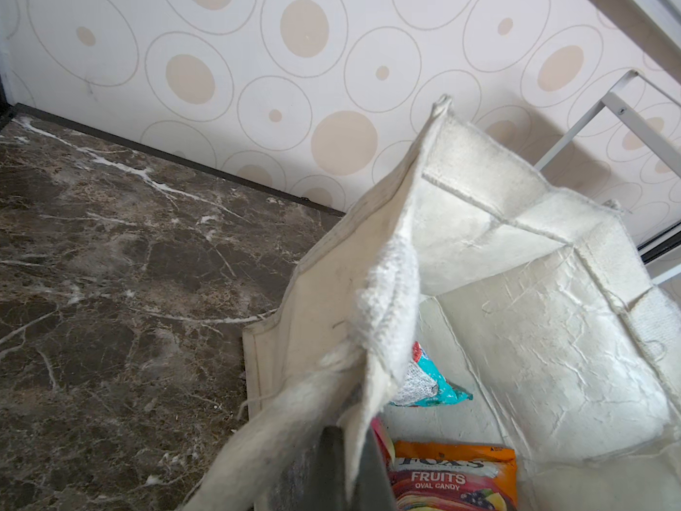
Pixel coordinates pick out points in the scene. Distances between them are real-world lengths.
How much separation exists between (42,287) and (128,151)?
0.665 ft

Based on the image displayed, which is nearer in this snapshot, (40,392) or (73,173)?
(40,392)

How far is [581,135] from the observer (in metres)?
0.533

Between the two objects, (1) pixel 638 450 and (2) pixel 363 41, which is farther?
(2) pixel 363 41

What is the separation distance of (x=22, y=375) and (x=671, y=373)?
1.578ft

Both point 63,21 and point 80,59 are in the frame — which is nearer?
point 63,21

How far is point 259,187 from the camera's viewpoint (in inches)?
20.68

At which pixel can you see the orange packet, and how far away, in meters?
[453, 486], 0.261 meters

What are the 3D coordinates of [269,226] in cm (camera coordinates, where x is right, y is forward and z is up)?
(-10.2, 47.1, 3.9)

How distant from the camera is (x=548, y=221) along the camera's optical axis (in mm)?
199

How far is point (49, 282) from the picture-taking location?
0.306 metres

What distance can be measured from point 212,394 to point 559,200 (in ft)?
1.051

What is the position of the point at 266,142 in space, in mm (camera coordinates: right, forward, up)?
(-111, 497, 160)

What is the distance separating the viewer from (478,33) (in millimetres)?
412

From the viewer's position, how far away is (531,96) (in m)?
0.479

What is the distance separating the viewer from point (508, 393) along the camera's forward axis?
11.24 inches

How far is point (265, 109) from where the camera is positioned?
0.462m

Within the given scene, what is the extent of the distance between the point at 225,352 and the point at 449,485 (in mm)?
239
